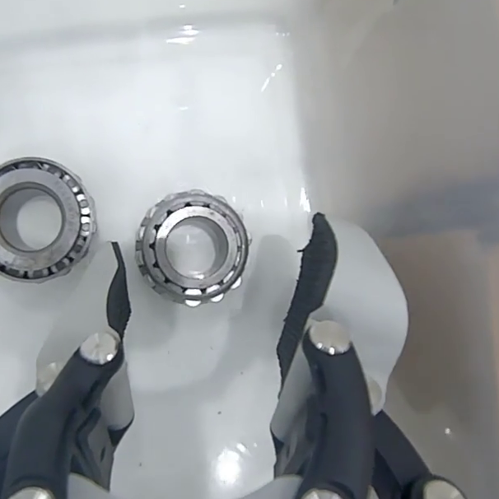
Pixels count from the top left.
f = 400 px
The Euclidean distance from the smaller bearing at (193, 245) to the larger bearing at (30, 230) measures 53 millimetres.
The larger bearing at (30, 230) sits 127 millimetres from the camera.
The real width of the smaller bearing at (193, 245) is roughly 36 millimetres.
